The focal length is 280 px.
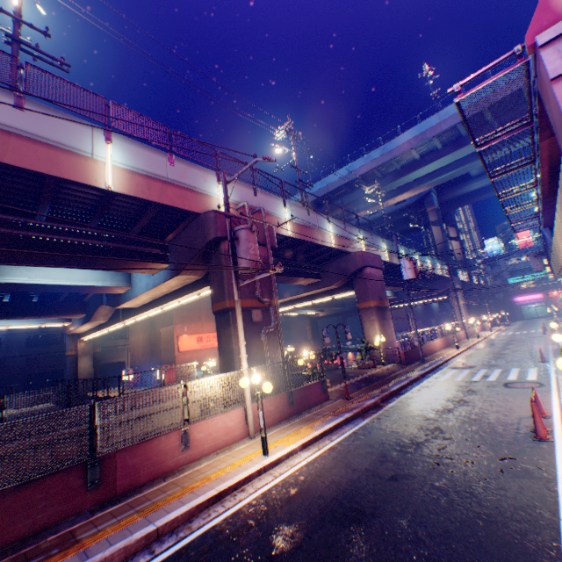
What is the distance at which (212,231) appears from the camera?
12617mm

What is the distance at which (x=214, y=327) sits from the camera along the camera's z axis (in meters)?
31.4

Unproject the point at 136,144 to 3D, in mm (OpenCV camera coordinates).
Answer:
(-5948, -5622, 11570)

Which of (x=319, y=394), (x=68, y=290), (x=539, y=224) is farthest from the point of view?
(x=68, y=290)

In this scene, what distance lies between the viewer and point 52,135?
30.9 feet

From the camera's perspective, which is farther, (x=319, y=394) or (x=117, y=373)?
(x=117, y=373)

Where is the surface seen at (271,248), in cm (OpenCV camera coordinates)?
(-50, -173, 1516)

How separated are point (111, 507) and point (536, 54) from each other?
12.1 metres

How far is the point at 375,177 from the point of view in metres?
42.1

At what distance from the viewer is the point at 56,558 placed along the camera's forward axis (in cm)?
481

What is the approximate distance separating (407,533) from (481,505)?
156cm

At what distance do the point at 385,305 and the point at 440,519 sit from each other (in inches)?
798

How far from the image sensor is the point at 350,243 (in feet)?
72.1

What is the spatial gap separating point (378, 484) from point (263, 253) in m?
10.7

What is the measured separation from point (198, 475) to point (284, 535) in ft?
10.6

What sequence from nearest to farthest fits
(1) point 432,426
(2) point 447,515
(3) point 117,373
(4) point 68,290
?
(2) point 447,515 → (1) point 432,426 → (4) point 68,290 → (3) point 117,373

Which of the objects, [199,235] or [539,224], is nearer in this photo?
[199,235]

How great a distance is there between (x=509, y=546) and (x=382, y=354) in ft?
58.0

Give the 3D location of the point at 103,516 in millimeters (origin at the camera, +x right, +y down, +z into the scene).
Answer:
(-3740, 4959, 5910)

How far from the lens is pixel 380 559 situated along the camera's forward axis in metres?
4.09

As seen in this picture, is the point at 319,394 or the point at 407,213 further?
the point at 407,213

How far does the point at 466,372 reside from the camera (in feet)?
52.6

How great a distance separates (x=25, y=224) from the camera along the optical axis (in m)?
11.1
